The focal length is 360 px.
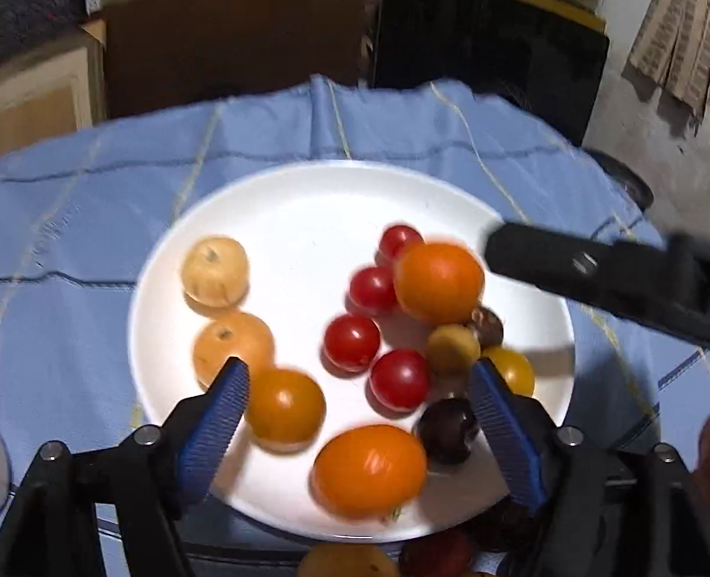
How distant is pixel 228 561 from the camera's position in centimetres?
12.7

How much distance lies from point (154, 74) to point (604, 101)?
177.5 cm

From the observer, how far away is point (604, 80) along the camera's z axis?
1121 mm

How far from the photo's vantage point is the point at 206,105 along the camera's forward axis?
39.9 cm

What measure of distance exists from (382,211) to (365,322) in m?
0.12

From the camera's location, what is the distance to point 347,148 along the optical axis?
13.91 inches

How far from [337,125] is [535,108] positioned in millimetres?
1166

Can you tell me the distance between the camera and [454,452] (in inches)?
5.81

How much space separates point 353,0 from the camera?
85.6cm

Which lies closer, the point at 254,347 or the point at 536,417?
the point at 536,417

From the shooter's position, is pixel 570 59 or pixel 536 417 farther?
pixel 570 59

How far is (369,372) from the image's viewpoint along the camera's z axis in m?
0.20

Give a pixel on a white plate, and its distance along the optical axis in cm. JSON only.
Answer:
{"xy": [304, 212], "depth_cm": 26.4}

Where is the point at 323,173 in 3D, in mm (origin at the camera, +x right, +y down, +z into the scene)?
(-24, -89, 271)

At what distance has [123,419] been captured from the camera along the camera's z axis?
0.534 ft

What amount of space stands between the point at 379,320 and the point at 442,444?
90 mm

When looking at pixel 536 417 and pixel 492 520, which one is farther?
pixel 492 520

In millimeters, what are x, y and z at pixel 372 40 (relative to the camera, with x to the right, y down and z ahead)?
(56, -794, 969)
